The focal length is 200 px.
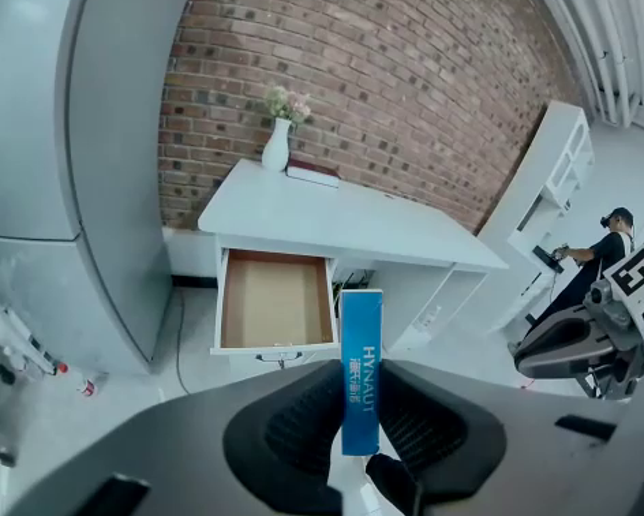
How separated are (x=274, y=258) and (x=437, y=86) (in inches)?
48.35

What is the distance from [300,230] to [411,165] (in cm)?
96.3

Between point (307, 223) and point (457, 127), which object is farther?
point (457, 127)

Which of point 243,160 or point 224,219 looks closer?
point 224,219

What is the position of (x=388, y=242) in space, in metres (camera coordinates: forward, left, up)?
(0.625, -0.207, 0.051)

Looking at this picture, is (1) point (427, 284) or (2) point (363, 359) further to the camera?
(1) point (427, 284)

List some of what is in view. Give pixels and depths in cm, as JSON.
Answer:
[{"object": "slim blue box", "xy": [362, 371], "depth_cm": 10.4}, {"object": "vase", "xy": [276, 146], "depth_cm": 81.9}]

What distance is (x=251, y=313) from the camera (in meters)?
0.626

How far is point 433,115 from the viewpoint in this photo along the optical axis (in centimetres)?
93.5

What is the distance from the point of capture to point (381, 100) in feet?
2.831

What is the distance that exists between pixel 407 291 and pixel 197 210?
1.214m

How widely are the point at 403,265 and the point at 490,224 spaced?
110.0 cm

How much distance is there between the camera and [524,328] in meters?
1.709

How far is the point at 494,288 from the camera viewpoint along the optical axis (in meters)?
1.345

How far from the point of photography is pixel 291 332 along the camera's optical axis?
2.064ft

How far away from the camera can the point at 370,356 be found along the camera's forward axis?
10.3 cm

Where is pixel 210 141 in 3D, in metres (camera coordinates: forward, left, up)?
(0.852, 0.525, 0.527)

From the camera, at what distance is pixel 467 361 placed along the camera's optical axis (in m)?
1.234
